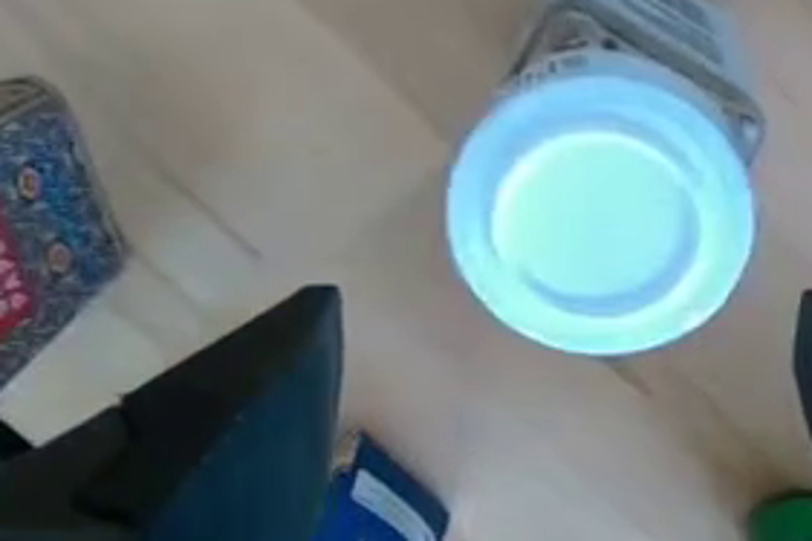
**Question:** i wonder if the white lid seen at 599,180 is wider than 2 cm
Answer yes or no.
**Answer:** yes

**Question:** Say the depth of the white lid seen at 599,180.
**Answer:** 13.3 cm

